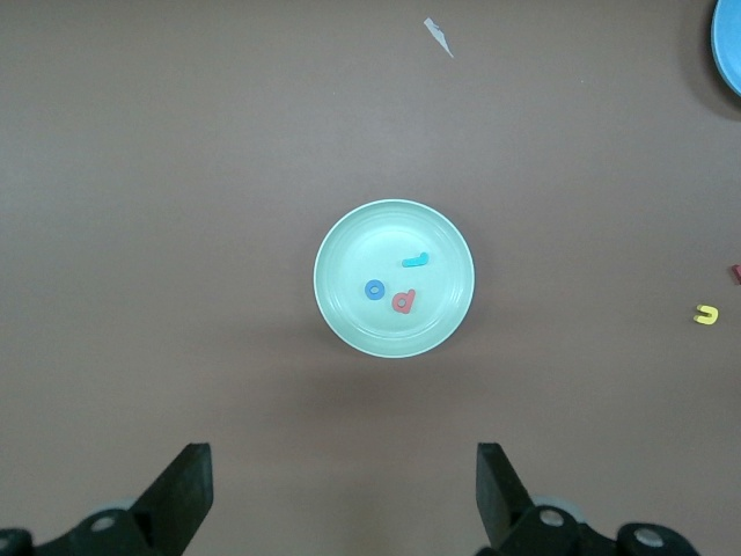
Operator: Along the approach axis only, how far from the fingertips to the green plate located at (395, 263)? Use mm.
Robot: 414 millimetres
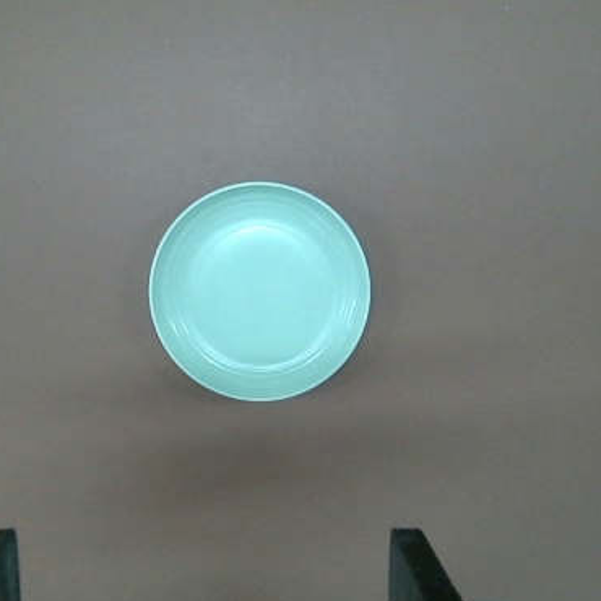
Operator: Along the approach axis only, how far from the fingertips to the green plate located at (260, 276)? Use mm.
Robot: 424 millimetres
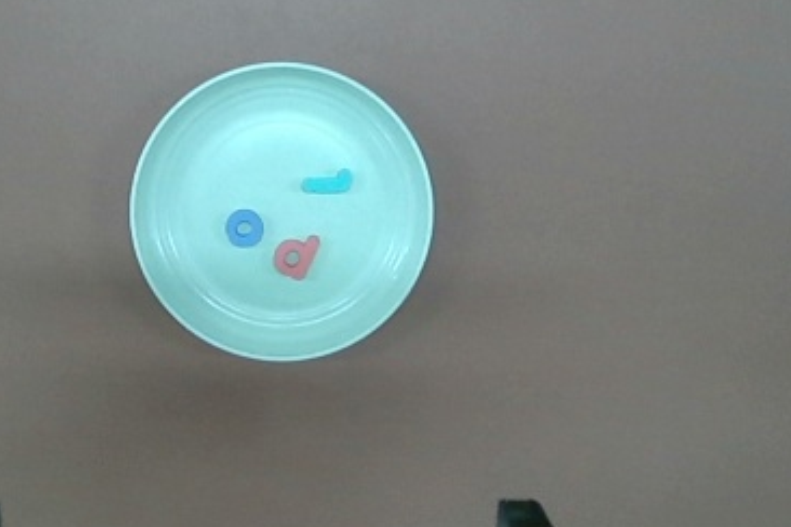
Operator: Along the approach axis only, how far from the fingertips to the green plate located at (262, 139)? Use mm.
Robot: 406 millimetres
